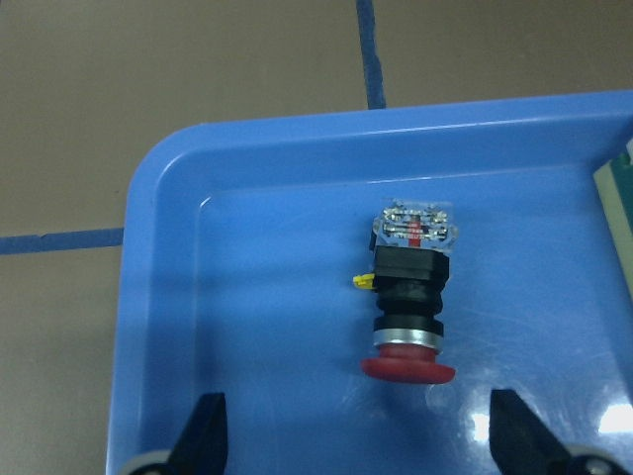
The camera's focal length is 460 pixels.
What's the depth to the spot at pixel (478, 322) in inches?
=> 8.1
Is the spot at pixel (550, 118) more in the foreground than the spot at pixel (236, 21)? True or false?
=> True
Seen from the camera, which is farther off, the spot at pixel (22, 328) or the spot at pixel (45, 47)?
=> spot at pixel (45, 47)
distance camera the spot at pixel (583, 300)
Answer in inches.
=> 8.1
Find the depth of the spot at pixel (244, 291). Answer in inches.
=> 8.5
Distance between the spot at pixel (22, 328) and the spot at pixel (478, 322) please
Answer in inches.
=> 8.4
